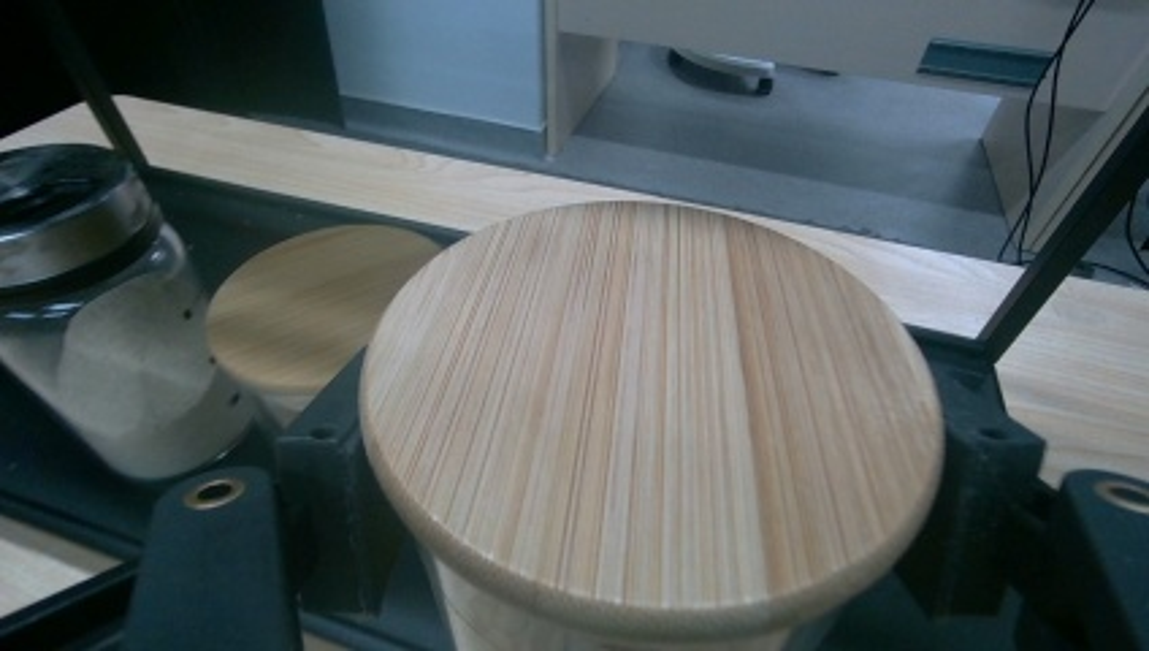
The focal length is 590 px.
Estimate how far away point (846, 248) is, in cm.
33.4
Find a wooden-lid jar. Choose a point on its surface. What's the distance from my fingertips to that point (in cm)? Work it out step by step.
Where the fingertips would meet: pixel (620, 360), depth ≈ 11.2 cm
Wooden-lid jar: pixel (651, 419), depth ≈ 6.6 cm
Ahead = object depth - fingertip depth = 6.6 - 11.2 = -4.6 cm
Right of the fingertips ≈ 0.0 cm
Down from the fingertips ≈ 0.4 cm
Distance = sqrt(ahead^2 + right^2 + down^2) = sqrt((-4.6)^2 + 0.0^2 + 0.4^2) = 4.6 cm
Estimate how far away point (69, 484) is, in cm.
20.3
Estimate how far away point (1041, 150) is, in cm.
122.9
